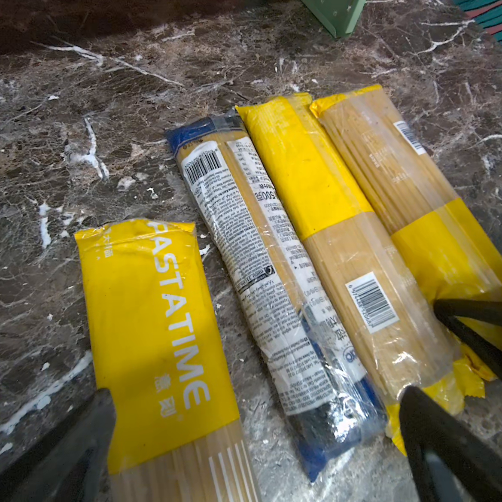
> If a finger tracing straight across the picture must touch the yellow PASTATIME pack @ x=161, y=366 before the blue-ended pack @ x=330, y=402, does it start from the left or right?
Left.
> Were the blue-ended pack @ x=330, y=402 swapped with the yellow PASTATIME pack @ x=161, y=366, would the blue-ended pack @ x=330, y=402 move toward the right side of the frame?
No.
